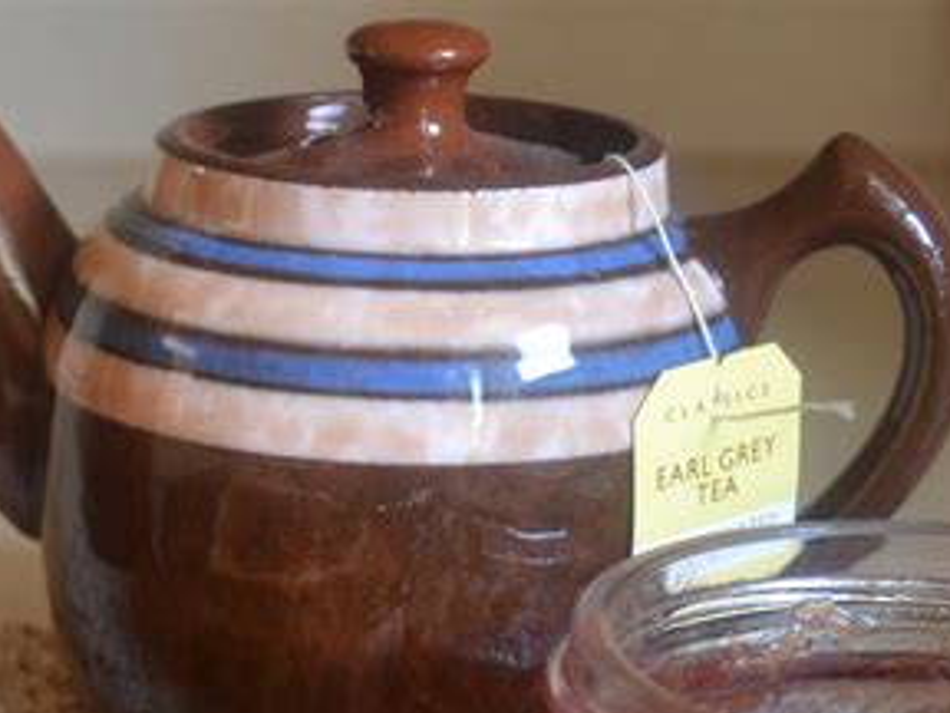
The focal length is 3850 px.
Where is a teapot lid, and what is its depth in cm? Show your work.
Pixel: (407, 127)
Endpoints: (169, 127), (651, 140)
Size in the image = sqrt((651 - 169)^2 + (140 - 127)^2) = 482 px
True size ≈ 8.0 cm
Depth = focal length * true size / size in the image = 3850 * 8.0 / 482 = 63.9 cm
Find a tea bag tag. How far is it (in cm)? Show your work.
Pixel: (717, 447)
Endpoints: (638, 552), (783, 351)
Size in the image = sqrt((783 - 638)^2 + (552 - 351)^2) = 248 px
True size ≈ 4.2 cm
Depth = focal length * true size / size in the image = 3850 * 4.2 / 248 = 65.2 cm
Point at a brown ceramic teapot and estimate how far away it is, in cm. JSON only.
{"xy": [361, 401], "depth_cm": 61.6}
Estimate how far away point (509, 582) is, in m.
0.626
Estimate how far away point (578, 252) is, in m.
0.626
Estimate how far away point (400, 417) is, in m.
0.615
